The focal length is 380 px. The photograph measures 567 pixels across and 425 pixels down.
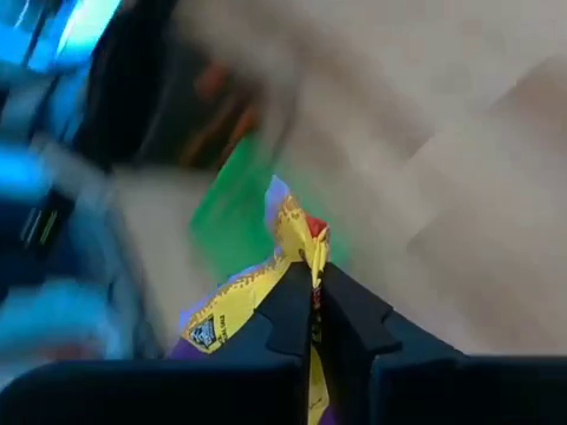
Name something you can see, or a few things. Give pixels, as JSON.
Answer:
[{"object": "yellow candy", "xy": [242, 301]}]

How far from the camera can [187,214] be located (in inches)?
19.70

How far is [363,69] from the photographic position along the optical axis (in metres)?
0.350

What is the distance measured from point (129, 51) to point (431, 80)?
1.072 feet

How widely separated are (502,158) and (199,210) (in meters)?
0.276

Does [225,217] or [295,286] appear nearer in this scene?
[295,286]

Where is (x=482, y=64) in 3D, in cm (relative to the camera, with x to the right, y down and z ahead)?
(14.8, -11.0, 28.3)

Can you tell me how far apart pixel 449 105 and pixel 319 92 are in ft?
0.425

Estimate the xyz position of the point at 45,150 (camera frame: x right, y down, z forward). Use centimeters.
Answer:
(-38.9, -10.1, 61.9)

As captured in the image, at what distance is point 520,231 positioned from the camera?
0.259 metres

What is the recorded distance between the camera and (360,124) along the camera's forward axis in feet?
1.135

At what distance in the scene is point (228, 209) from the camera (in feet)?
1.363

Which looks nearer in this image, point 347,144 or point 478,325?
point 478,325

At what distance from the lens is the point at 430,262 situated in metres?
0.295

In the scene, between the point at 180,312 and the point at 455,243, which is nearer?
the point at 455,243

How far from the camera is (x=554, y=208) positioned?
247 mm

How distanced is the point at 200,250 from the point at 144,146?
0.185 m

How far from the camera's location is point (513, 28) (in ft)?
0.893
